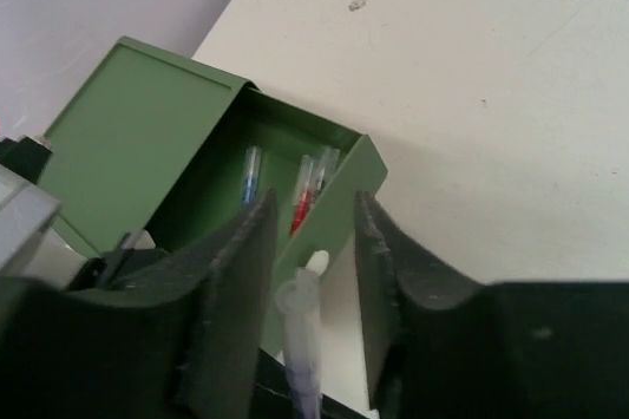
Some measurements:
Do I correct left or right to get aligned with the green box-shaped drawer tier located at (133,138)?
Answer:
left
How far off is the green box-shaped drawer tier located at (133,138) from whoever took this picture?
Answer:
39.9 centimetres
